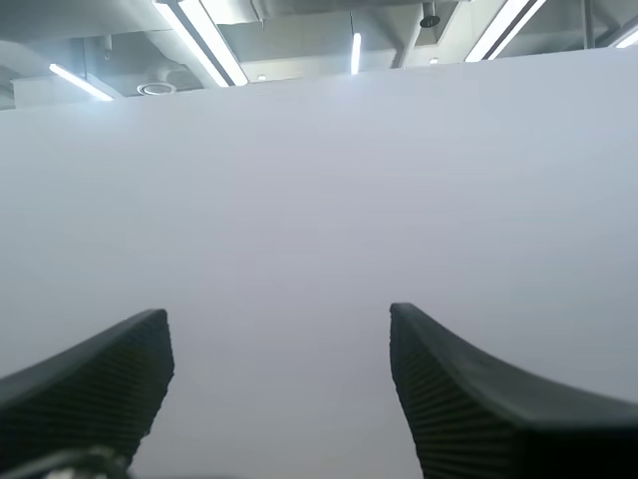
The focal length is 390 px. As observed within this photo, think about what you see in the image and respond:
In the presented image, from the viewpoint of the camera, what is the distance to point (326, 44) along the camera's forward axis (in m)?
2.969

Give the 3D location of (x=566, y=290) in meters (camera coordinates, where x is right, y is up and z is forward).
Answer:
(0.284, -0.062, 0.454)

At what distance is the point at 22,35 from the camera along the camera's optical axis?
7.689 ft

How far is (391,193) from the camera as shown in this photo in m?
0.476

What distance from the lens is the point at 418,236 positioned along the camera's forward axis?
47.2 cm

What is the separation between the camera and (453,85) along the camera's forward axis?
462 mm

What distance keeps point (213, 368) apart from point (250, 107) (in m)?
0.334

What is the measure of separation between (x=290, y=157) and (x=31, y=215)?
1.184 ft

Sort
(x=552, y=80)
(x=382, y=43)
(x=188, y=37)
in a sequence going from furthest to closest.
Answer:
1. (x=382, y=43)
2. (x=188, y=37)
3. (x=552, y=80)

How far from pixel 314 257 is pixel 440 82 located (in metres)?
0.262

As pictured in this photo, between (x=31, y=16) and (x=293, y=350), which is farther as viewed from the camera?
(x=31, y=16)

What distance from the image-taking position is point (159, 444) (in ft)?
1.646

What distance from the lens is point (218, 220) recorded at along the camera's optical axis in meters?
0.497

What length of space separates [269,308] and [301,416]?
0.141 m

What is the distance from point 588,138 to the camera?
0.448m

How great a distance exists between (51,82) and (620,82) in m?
3.273

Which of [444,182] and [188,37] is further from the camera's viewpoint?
[188,37]

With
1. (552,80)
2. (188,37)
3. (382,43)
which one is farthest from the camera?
(382,43)

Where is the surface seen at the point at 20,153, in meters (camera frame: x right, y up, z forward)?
(-0.411, 0.114, 0.515)

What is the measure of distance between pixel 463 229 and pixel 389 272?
103mm

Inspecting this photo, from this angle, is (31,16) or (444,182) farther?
(31,16)

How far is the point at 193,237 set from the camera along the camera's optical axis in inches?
19.64

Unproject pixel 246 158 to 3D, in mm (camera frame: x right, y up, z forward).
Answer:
(-100, 101, 491)
